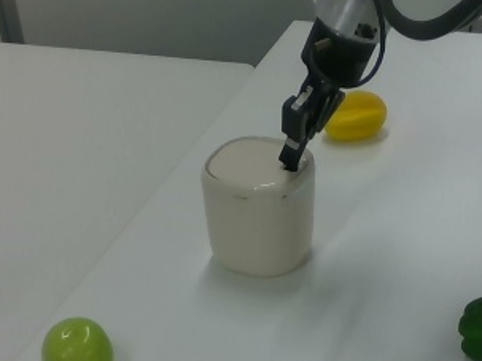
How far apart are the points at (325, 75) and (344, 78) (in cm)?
2.2
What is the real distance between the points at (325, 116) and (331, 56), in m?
0.093
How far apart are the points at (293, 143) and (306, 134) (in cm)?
2.6
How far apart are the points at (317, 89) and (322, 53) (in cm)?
4.1
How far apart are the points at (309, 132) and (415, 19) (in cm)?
25.1
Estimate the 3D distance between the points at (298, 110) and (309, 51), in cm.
6.7
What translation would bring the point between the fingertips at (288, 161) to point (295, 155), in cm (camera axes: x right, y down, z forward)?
0.7, -0.6, -1.6
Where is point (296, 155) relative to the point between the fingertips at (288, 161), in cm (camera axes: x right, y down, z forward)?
0.9, -0.5, -1.7
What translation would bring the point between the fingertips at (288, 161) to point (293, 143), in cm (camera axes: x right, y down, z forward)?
0.5, -1.8, -2.2
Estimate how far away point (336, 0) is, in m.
1.041
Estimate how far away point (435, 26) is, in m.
0.924
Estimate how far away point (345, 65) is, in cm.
107.7
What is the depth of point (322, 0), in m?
1.061
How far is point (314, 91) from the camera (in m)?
1.092
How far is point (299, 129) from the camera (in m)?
1.110
